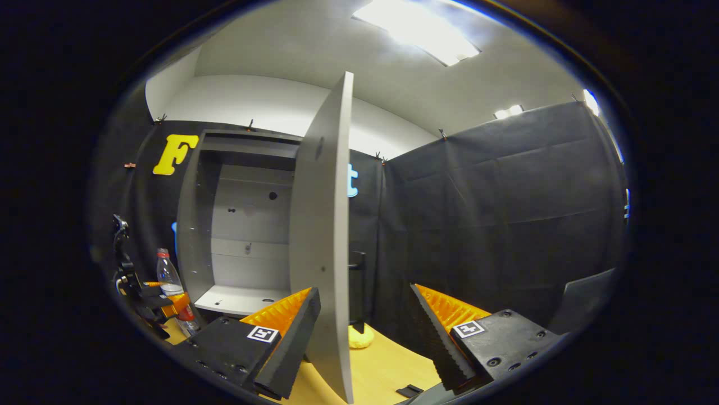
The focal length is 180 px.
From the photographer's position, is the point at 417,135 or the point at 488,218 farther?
the point at 417,135

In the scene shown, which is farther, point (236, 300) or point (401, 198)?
point (401, 198)

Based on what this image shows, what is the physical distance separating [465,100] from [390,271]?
2.32 metres

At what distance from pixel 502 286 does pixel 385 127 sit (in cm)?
193.2

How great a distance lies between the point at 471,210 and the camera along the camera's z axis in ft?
2.45

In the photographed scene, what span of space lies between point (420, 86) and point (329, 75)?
1.02 metres

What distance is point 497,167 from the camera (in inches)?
25.89

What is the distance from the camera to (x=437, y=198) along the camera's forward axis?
910mm

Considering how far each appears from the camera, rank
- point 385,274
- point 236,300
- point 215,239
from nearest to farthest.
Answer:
point 236,300
point 215,239
point 385,274

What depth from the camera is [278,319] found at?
82 millimetres

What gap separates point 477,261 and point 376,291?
0.70m

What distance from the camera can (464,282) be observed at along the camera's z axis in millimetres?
678

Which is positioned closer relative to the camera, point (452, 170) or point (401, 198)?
point (452, 170)

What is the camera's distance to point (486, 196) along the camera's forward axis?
2.279 ft

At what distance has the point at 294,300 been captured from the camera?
11.2cm

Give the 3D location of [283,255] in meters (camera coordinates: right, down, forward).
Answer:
(-0.316, 0.224, 0.668)

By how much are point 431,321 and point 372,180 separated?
1227 millimetres

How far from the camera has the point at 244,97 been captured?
1.09 m

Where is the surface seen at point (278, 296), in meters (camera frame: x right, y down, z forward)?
(-0.296, 0.365, 0.523)

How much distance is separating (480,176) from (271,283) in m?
1.10

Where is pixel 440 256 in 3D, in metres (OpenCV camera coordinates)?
(0.408, 0.284, 0.821)

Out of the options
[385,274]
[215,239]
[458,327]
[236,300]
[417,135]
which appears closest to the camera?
[458,327]

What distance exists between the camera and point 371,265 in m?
1.13
